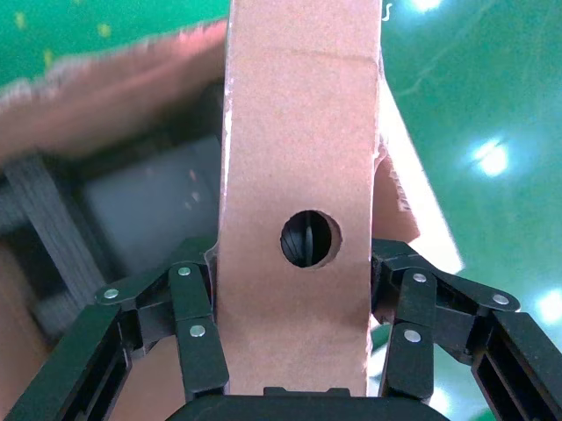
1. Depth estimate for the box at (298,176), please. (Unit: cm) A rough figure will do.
Depth: 12 cm.
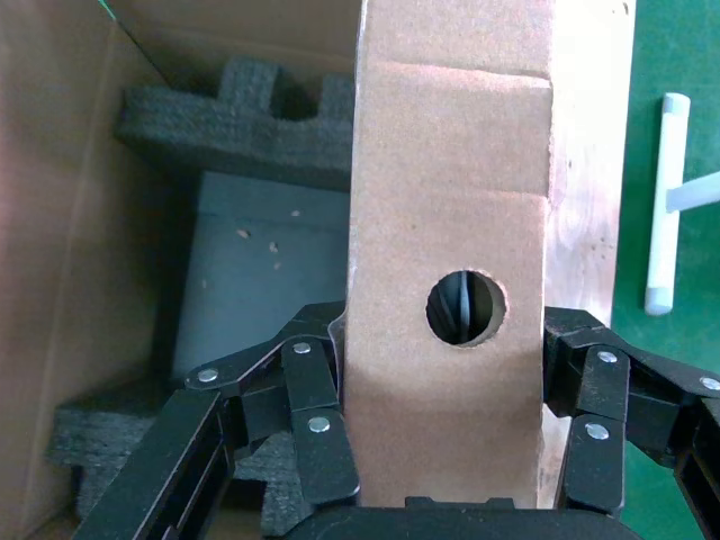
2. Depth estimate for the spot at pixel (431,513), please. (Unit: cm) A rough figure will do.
Depth: 7 cm.
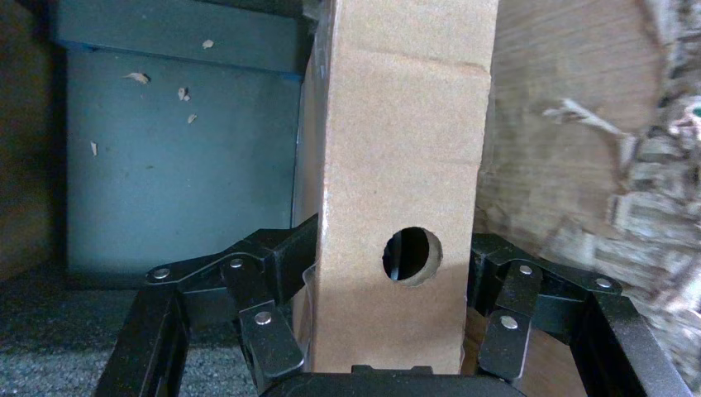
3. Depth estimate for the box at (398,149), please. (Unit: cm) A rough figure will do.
Depth: 11 cm.
